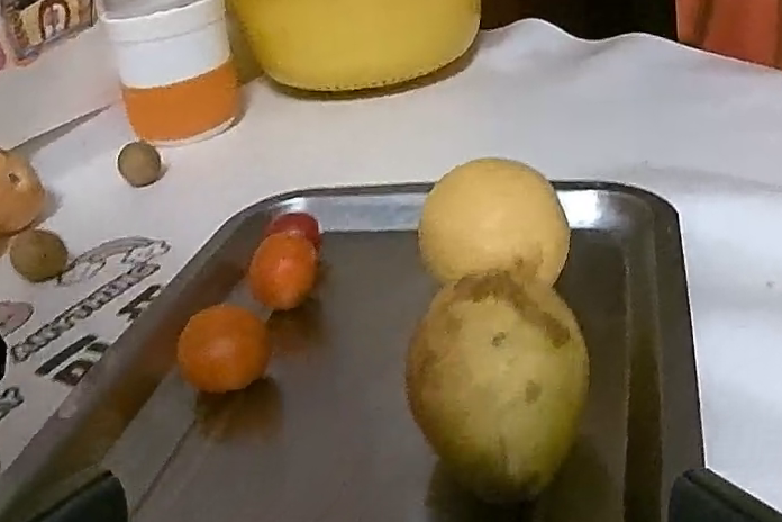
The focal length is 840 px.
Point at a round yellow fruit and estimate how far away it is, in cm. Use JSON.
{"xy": [493, 222], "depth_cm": 29.1}
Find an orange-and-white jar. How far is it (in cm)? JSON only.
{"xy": [178, 66], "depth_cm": 51.7}
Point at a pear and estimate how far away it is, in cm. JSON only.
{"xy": [497, 386], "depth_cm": 21.2}
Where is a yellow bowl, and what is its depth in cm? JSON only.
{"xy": [366, 17], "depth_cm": 52.4}
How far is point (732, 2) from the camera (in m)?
0.779
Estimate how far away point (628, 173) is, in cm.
42.0
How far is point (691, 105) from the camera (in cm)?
49.6
